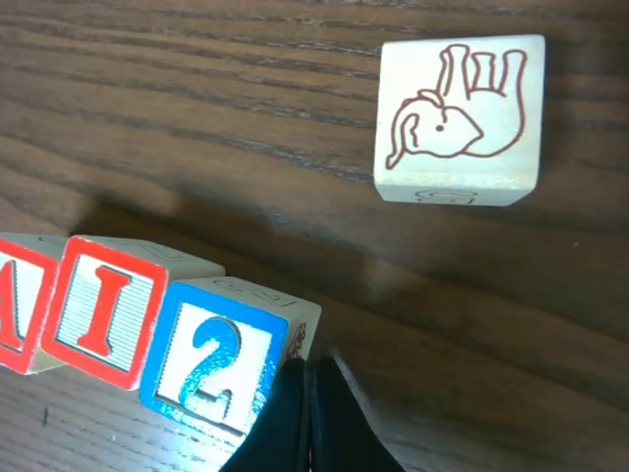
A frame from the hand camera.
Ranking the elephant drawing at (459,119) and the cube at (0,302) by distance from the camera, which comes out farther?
The cube.

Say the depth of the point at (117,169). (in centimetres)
13.4 cm.

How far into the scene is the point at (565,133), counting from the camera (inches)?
4.1 in.

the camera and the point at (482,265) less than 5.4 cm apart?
No.

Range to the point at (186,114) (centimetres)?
13.0 cm.

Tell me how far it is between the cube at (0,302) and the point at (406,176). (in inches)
4.2 in.

